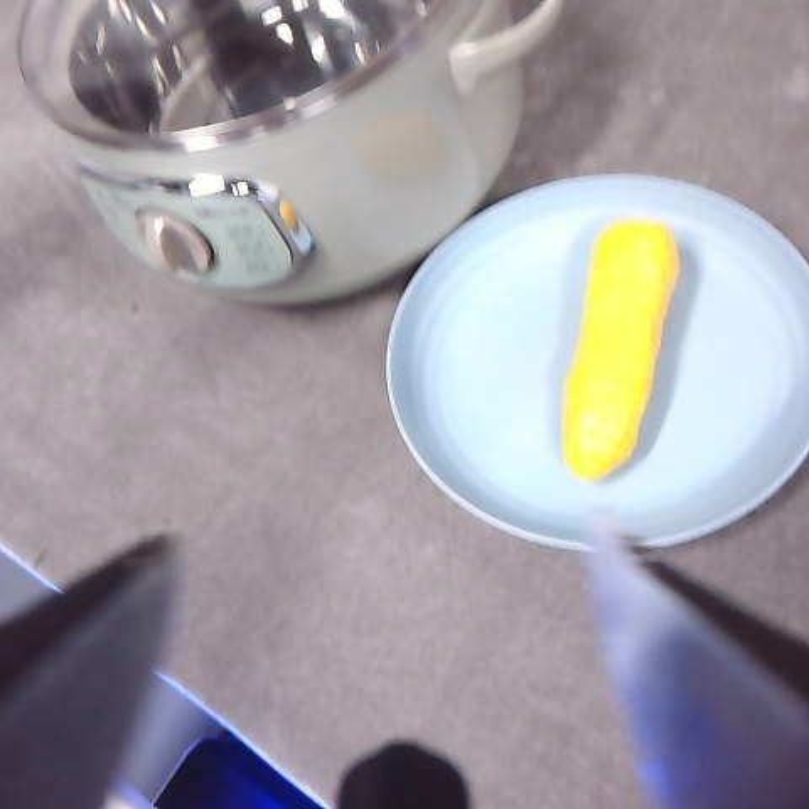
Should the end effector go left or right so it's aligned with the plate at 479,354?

Right

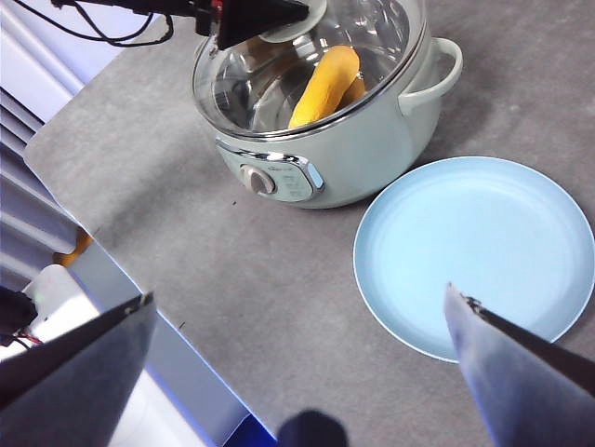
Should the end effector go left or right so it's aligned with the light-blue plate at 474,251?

Right

